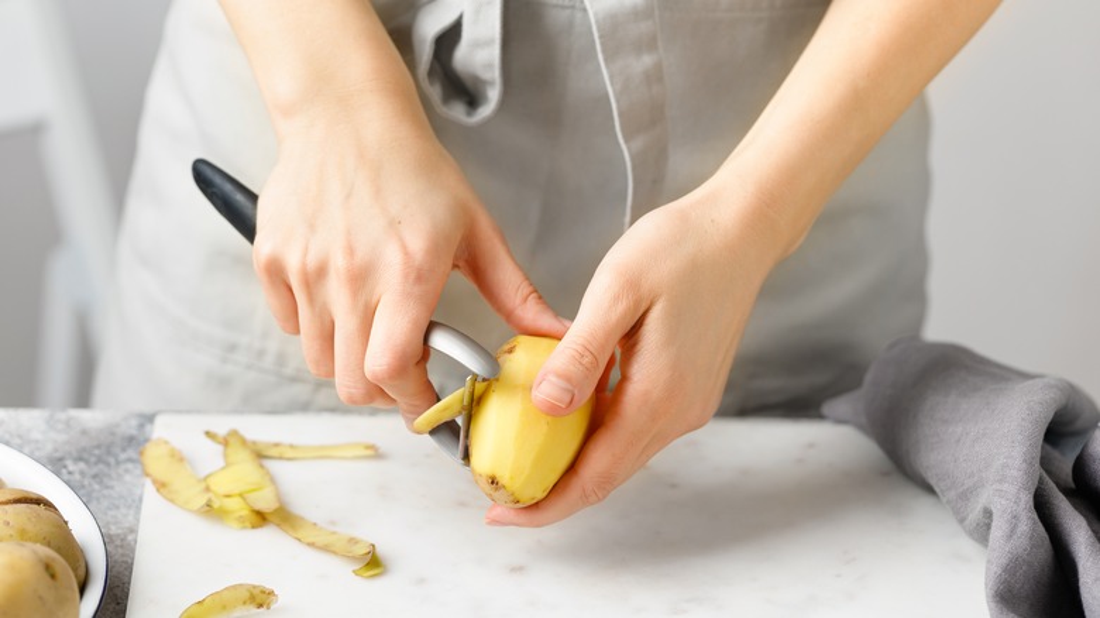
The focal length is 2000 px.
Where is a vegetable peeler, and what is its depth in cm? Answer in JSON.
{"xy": [436, 332], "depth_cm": 81.6}
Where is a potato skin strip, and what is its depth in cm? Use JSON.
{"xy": [303, 449], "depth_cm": 90.5}
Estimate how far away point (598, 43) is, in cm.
91.3
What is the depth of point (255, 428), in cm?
92.6
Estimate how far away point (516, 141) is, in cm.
95.9
